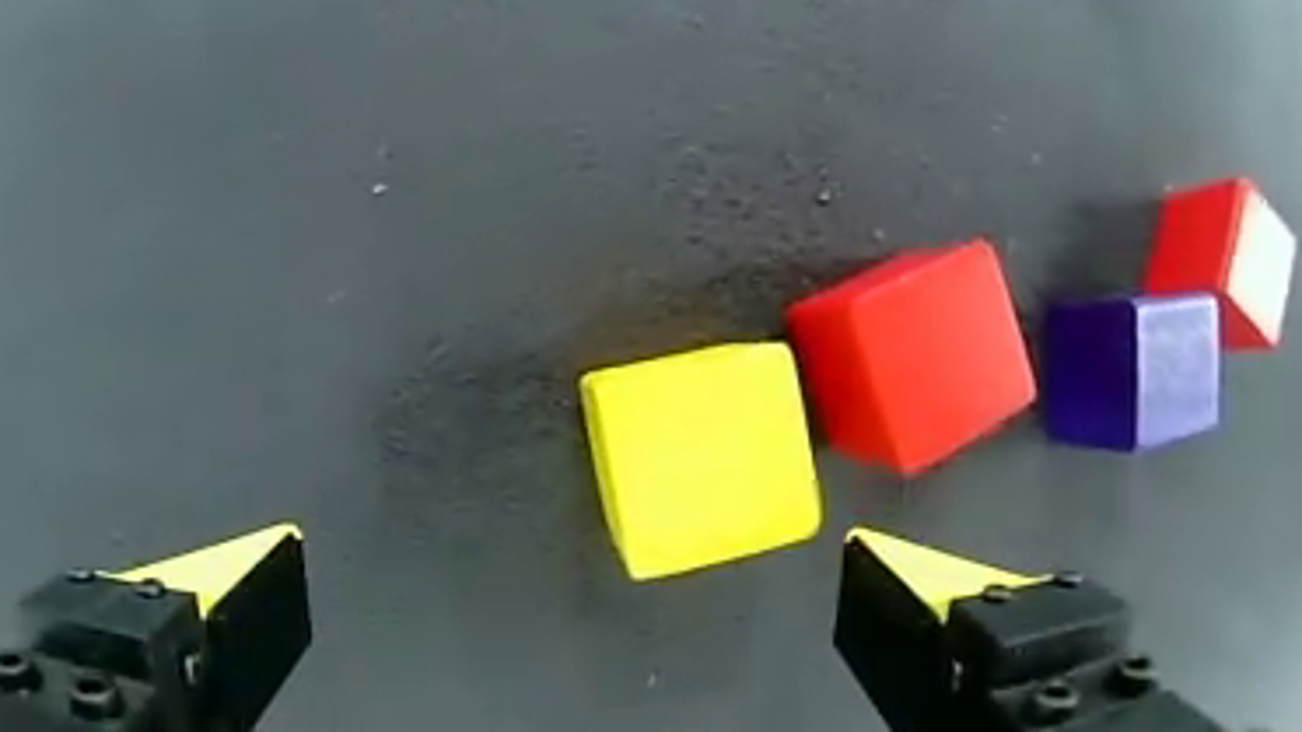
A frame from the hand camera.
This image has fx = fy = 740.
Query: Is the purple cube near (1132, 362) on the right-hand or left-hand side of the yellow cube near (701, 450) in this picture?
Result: right
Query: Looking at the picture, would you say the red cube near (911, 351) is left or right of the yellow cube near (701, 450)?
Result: right
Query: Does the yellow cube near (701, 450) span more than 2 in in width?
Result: No.
